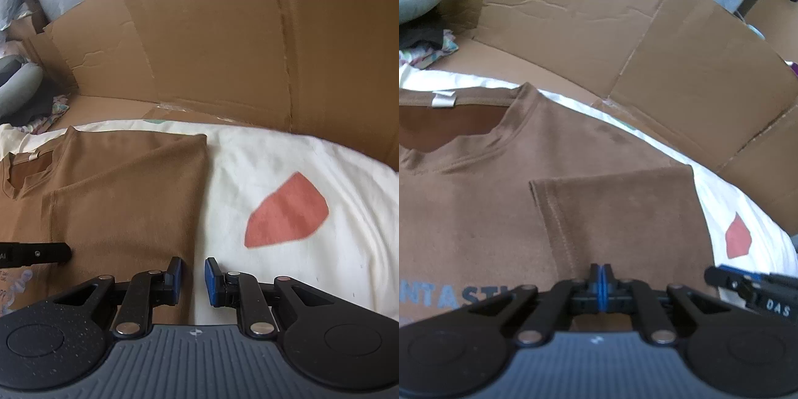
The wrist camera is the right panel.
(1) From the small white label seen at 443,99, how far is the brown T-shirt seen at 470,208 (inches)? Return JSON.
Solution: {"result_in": 4.3}
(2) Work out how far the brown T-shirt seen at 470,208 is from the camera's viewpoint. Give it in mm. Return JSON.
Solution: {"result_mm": 132}
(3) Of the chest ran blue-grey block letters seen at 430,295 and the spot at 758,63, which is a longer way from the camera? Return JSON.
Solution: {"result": "spot at 758,63"}
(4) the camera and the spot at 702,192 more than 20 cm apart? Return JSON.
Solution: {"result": true}
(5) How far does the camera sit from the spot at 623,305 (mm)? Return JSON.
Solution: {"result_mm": 91}
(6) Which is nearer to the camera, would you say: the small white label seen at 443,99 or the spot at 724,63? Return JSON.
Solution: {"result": "small white label seen at 443,99"}
